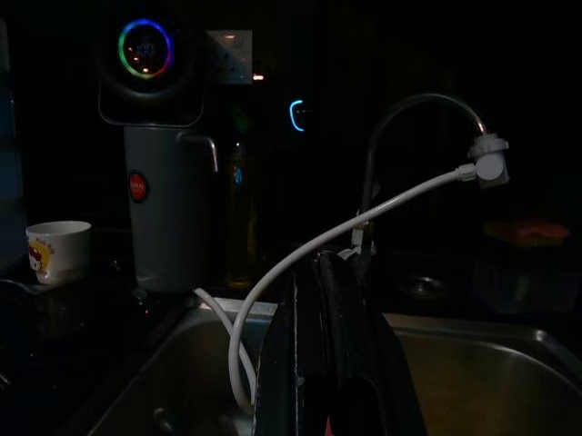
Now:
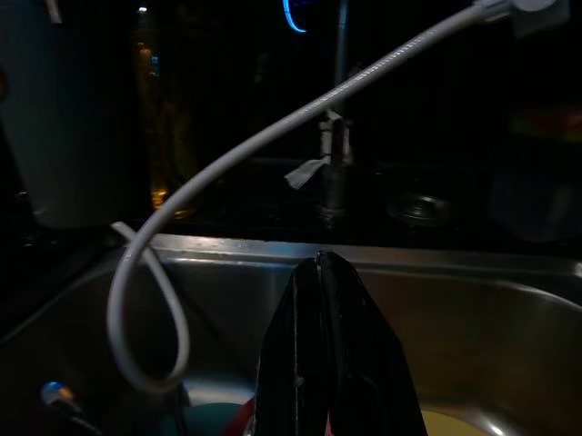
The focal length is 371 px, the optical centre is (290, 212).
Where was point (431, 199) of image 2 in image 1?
[430, 279]
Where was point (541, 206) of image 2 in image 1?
[507, 288]
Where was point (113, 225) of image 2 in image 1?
[195, 291]
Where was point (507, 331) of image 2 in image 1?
[489, 381]
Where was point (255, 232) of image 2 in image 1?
hidden
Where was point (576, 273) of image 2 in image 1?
[537, 339]
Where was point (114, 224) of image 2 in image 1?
[195, 290]
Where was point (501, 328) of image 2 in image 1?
[484, 378]
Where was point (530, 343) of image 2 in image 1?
[506, 390]
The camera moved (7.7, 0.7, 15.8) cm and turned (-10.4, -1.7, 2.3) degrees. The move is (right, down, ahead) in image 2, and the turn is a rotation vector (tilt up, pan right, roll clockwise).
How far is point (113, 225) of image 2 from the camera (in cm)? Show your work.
Match in image 1: (195, 291)
Lens distortion: small
Corrected for the turn = (195, 291) rotated by (10.4, 1.7, -2.3) degrees = (210, 226)
Parallax in x = 210 - 113 = 97 px
Pixels from centre = 210 - 290 = -80 px
Depth = (focal length * move right - pixels from centre * move ahead) / parallax = (371 * 7.7 - (-80) * 15.8) / 97 = (2856.7 - (-1264)) / 97 = 4120.7 / 97 = 42.5 cm
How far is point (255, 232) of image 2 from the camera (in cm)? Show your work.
Match in image 1: hidden, so can't triangulate
Depth by eye: about 42.6 cm
